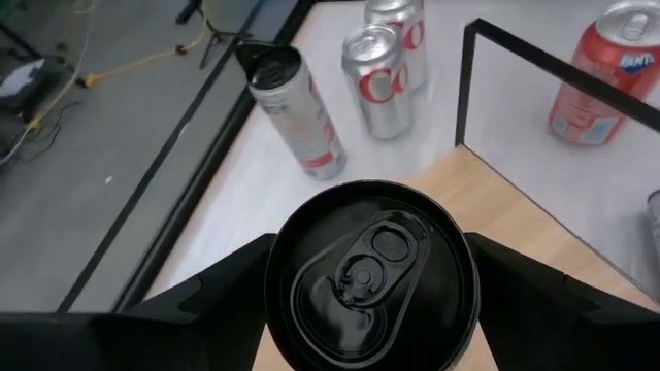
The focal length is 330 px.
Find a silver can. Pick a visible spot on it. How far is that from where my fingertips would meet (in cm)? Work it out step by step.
Where the fingertips would meet: at (364, 247), depth ≈ 11.0 cm
Silver can: at (281, 81), depth ≈ 28.5 cm
Forward = object depth - fingertip depth = 28.5 - 11.0 = 17.5 cm
Right of the fingertips ≈ -5.5 cm
Down from the fingertips ≈ -11.1 cm
Total distance = √(forward² + right² + down²) = √(17.5² + (-5.5)² + (-11.1)²) = 21.4 cm
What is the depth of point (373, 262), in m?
0.084
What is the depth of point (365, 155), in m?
0.415
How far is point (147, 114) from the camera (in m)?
2.114
